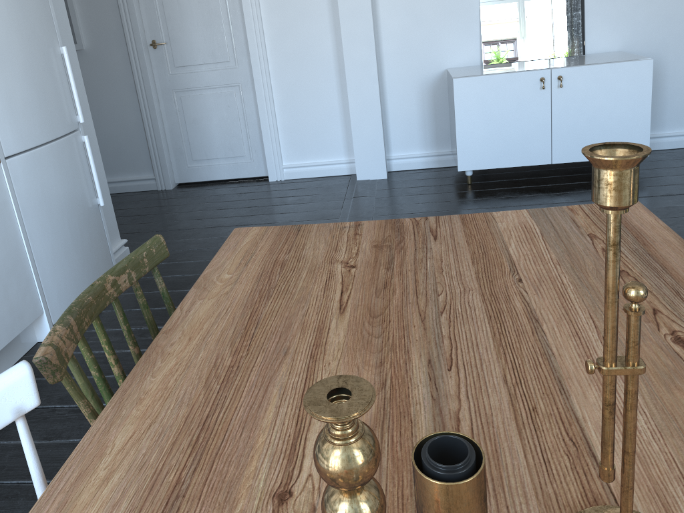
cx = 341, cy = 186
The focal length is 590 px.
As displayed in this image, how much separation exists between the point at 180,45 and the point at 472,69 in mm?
4091

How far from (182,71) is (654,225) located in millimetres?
3854

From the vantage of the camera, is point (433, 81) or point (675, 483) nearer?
point (675, 483)

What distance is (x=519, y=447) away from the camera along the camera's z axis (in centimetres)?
72

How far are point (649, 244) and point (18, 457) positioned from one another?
75.9 inches

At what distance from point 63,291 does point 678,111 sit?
4085 mm

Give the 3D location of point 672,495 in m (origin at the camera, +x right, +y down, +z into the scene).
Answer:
(0.35, 0.33, 0.62)

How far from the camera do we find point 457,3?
411 centimetres

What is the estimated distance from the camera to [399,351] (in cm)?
94

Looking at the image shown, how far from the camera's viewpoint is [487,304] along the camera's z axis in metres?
1.05

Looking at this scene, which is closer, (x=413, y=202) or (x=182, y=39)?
(x=413, y=202)

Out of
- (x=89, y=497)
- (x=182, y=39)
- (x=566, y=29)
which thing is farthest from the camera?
(x=182, y=39)

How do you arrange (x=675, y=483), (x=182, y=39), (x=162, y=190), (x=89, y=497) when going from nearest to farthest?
1. (x=675, y=483)
2. (x=89, y=497)
3. (x=182, y=39)
4. (x=162, y=190)

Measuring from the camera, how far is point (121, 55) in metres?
4.44

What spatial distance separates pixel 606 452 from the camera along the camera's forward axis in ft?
1.71

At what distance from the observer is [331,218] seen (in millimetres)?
3650

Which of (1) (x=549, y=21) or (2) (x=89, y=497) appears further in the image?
(1) (x=549, y=21)

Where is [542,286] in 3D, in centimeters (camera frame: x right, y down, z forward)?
(37, 18, 109)

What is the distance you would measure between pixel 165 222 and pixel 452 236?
2.95 m

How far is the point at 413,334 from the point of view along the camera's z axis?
98 cm

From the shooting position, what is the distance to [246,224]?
3.72 meters

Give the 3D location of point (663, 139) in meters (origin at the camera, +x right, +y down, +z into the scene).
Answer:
(2.32, -0.34, 4.24)

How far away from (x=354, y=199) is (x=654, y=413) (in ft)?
10.6
